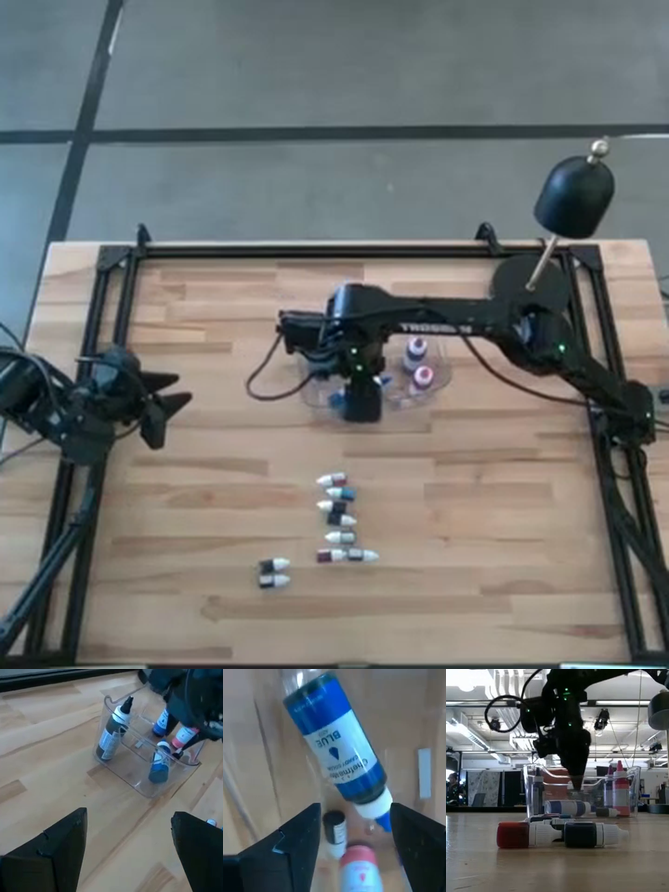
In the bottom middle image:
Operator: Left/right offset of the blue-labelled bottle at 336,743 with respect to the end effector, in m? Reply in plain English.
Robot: Relative to the jaws, the side-to-side position of the blue-labelled bottle at 336,743 is 0.013m to the left.
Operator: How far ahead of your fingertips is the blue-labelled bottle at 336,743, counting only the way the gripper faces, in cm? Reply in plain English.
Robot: Counting only the direction the gripper points, the blue-labelled bottle at 336,743 is ahead of the jaw tips by 2.6cm.
